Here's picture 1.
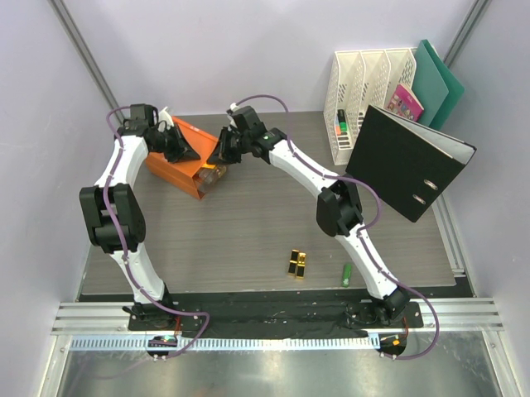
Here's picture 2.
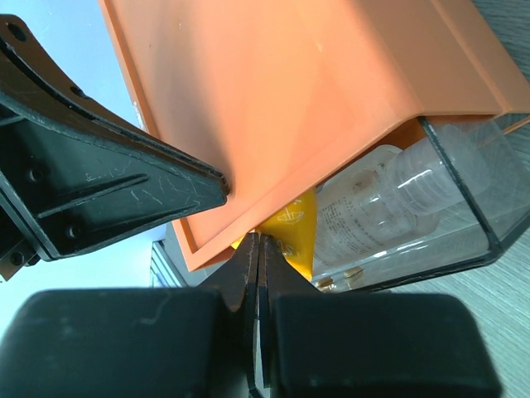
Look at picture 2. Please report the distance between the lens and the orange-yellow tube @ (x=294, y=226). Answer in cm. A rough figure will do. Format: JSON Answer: {"estimate_cm": 13}
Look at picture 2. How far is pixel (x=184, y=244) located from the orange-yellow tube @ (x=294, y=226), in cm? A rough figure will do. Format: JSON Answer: {"estimate_cm": 9}
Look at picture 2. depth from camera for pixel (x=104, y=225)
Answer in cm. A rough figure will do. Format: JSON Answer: {"estimate_cm": 15}
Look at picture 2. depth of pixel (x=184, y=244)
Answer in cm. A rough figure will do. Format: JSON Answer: {"estimate_cm": 20}
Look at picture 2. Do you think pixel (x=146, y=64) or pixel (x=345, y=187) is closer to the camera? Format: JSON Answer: {"estimate": "pixel (x=345, y=187)"}
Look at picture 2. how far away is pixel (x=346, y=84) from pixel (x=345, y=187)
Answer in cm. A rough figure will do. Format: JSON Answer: {"estimate_cm": 6}
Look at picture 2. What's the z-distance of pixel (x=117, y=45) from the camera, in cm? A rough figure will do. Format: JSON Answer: {"estimate_cm": 23}
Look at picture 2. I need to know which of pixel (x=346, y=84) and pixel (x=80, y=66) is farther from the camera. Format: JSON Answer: {"estimate": "pixel (x=80, y=66)"}
